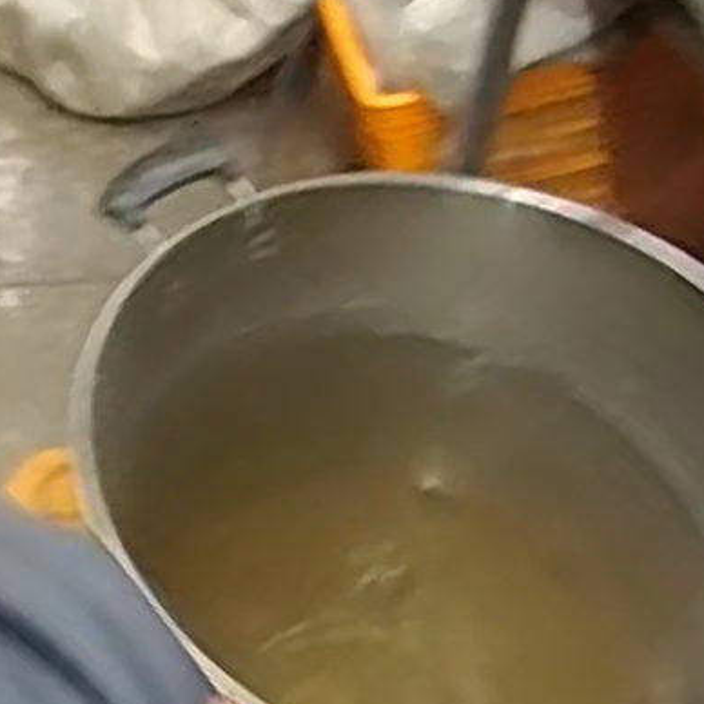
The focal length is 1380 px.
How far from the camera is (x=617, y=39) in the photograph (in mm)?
1535

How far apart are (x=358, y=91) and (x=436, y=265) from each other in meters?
0.670

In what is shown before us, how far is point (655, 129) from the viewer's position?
1573 mm

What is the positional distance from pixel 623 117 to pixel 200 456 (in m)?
0.850

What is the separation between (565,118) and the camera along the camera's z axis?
1.549 meters

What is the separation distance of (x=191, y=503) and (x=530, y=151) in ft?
2.605

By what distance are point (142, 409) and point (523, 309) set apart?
24.6 cm

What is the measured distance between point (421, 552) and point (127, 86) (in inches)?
48.49

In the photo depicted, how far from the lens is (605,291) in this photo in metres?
0.847

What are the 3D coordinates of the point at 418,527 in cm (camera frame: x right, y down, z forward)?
(4.9, 13.0, 103.9)

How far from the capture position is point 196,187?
0.806m

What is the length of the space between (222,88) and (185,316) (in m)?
1.298

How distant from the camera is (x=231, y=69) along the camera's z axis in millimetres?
2040

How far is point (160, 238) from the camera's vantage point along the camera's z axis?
774 millimetres

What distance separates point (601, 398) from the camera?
0.865 meters

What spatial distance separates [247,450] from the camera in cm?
92.5

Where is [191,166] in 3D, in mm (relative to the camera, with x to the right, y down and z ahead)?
(-96, -111, 811)

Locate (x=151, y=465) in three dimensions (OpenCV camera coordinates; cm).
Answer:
(-13.2, 7.4, 90.2)
